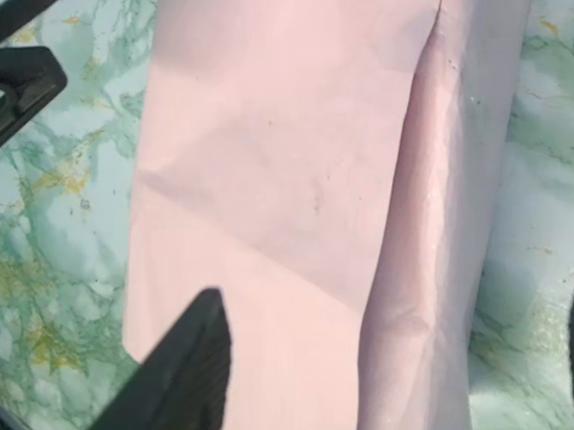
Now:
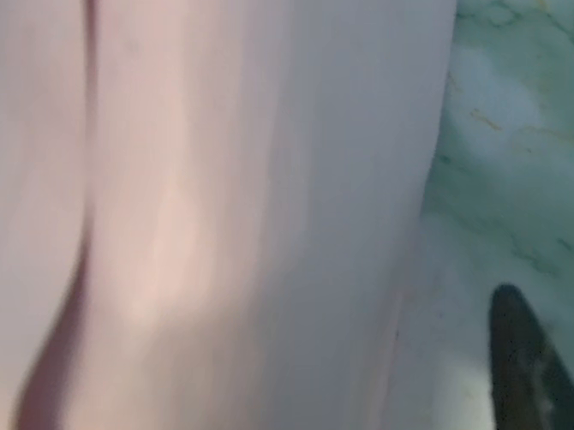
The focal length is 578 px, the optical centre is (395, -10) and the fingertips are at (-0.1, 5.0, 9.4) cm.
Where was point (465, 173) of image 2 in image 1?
[525, 120]
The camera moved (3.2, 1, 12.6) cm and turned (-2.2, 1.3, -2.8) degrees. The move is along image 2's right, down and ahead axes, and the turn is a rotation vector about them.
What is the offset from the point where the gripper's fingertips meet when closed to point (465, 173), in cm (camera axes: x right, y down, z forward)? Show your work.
In image 1: (525, 120)
Lens distortion: small
Without the rotation = (525, 120) rotated by (2.2, -1.3, 2.8) degrees = (504, 102)
Shift in y = 102 - 173 = -71 px
Pixels from centre = 102 - (-10) = 112 px
Depth = (focal length · move down - pixels from centre · move ahead) / shift = (578 · 1 - 112 · 12.6) / (-71) = (578 - 1411.2) / (-71) = -833.2 / (-71) = 11.7 cm
Right of the camera ≈ 1.4 cm
Down from the camera ≈ 3.5 cm
From the fingertips = (right, down, depth) - fingertips = (1.4, 3.5, 11.7) - (-0.1, 5.0, 9.4) = (1.5, -1.5, 2.3) cm
Would closing now pinch that exact spot? no
